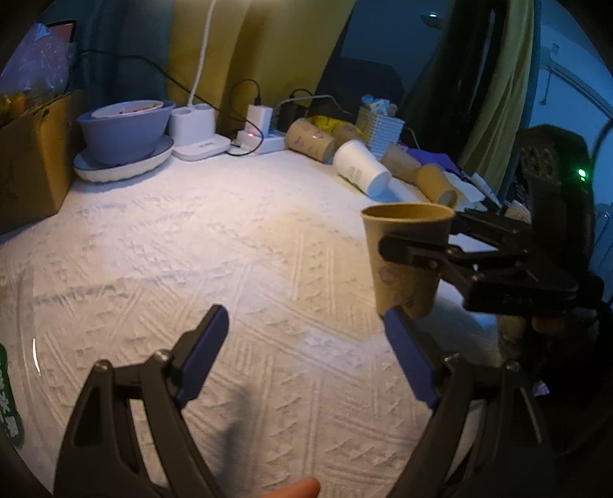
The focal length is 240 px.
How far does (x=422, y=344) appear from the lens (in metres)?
0.08

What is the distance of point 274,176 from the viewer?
33.9 centimetres

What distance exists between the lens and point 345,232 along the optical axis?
0.27 metres

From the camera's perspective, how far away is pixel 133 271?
0.500 feet

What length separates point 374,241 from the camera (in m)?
0.16

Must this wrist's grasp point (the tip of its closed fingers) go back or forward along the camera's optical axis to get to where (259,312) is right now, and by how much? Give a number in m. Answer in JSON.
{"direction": "forward", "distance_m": 0.033}

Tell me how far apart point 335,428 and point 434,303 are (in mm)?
164

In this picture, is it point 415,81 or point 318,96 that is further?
point 415,81

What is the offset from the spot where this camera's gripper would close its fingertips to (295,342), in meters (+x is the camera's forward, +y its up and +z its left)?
(0.022, -0.030, 0.006)

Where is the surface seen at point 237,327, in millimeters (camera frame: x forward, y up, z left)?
(149, -54, 46)

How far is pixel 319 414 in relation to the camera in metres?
0.12

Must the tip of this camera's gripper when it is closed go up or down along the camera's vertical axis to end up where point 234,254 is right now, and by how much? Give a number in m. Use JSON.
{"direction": "up", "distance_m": 0.029}

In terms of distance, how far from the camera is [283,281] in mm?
192

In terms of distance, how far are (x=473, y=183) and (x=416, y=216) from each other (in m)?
0.53

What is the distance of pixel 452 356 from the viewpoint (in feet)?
0.22

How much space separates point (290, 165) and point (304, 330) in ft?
0.99

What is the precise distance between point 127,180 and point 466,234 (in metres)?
0.40

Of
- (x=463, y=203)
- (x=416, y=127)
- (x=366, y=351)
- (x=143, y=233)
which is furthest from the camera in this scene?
(x=416, y=127)

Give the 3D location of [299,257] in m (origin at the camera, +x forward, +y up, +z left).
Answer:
(0.219, -0.008, 0.005)

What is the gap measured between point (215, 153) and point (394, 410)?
41.1cm

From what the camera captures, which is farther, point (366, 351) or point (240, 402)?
point (366, 351)

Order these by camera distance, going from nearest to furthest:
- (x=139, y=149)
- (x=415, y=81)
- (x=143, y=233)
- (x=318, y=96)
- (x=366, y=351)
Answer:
(x=366, y=351) < (x=143, y=233) < (x=139, y=149) < (x=318, y=96) < (x=415, y=81)

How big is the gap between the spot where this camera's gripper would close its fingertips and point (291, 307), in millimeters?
47

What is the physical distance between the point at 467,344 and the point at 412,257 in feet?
0.48

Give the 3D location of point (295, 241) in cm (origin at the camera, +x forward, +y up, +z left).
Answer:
(23.6, 0.7, 1.0)

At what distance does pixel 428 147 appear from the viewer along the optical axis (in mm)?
1014

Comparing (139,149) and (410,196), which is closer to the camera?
(139,149)
